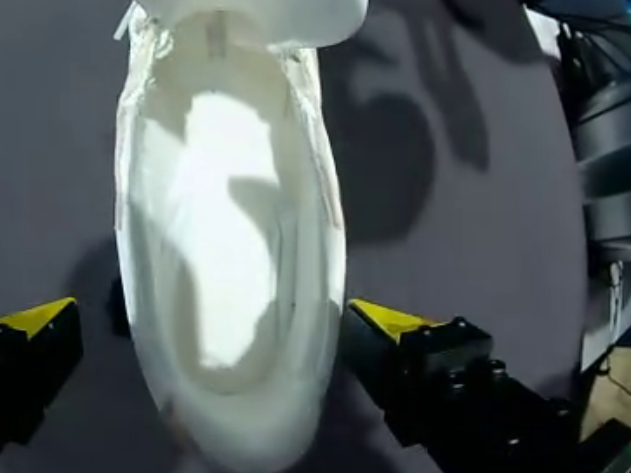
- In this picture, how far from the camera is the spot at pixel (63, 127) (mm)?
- Somewhere near 174 mm.
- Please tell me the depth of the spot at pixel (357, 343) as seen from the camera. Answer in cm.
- 10.6 cm.
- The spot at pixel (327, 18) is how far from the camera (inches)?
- Approximately 3.3 in.
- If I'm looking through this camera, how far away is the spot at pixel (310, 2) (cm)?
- I'd say 8.3 cm.
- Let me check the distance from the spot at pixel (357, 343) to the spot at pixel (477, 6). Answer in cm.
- Around 33.8 cm, point to point.
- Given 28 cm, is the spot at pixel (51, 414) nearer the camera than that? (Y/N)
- Y
